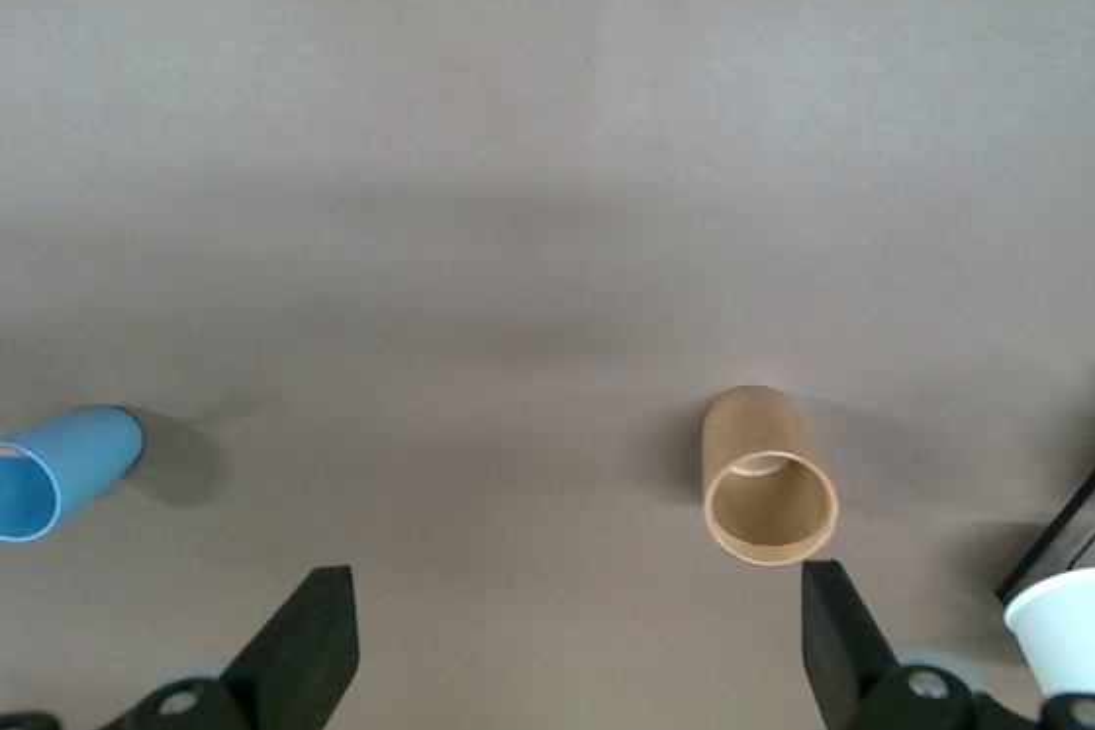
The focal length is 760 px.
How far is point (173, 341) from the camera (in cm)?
61.4
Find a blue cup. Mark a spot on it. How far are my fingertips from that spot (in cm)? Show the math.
Where the fingertips would meet: pixel (581, 570), depth ≈ 16.4 cm
Blue cup: pixel (59, 462), depth ≈ 54.0 cm
Forward = object depth - fingertip depth = 54.0 - 16.4 = 37.6 cm
Right of the fingertips ≈ -40.0 cm
Down from the fingertips ≈ 6.1 cm
Total distance = √(forward² + right² + down²) = √(37.6² + (-40.0)² + 6.1²) = 55.2 cm
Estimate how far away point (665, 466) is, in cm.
60.6
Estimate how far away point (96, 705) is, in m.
0.703
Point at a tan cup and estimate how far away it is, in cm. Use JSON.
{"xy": [772, 505], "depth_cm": 53.6}
